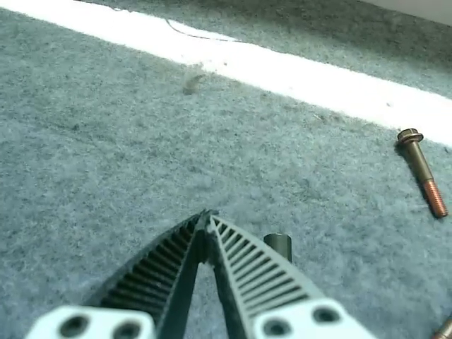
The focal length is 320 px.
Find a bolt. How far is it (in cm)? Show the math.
Pixel: (408, 138)
Edges: (404, 130), (446, 209)
Size in pixels = √((446 - 404)² + (209 - 130)²) = 89 px
Real size ≈ 6.9 cm
Depth = focal length × real size / size in pixels = 320 × 6.9 / 89 = 24.8 cm
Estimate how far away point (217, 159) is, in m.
0.238
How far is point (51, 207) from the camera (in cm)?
20.0
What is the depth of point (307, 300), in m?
0.079
